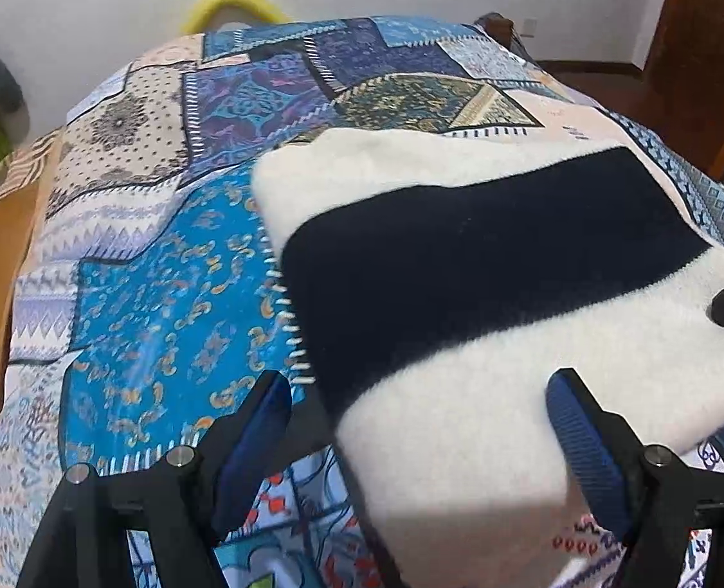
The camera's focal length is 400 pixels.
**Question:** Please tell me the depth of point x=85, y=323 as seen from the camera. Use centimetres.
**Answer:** 31.9cm

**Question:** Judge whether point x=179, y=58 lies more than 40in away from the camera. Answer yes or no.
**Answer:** No

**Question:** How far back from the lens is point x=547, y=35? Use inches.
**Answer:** 55.4in

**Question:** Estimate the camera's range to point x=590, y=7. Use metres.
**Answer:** 1.294m

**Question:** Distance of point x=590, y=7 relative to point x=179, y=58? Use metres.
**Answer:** 1.876m

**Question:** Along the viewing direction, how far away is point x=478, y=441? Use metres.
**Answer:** 0.106m

